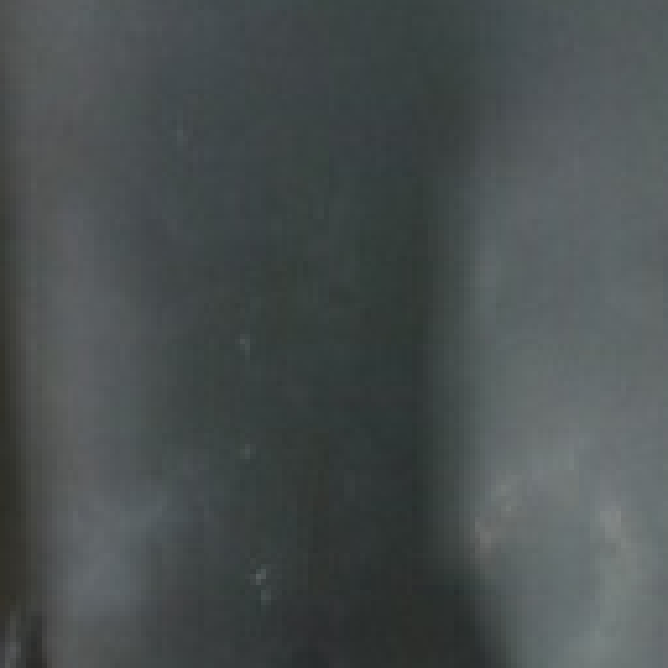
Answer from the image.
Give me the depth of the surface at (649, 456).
15.4 cm

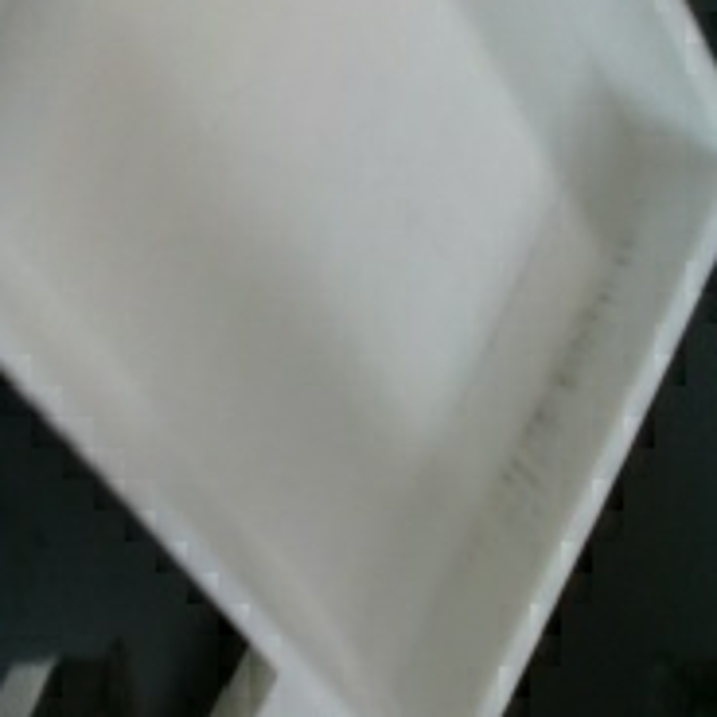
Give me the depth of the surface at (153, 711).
22.1 cm

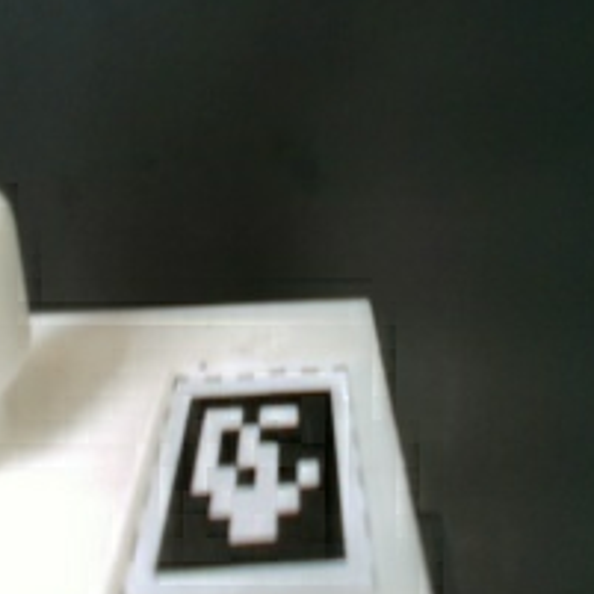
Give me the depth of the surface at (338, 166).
13.0 cm

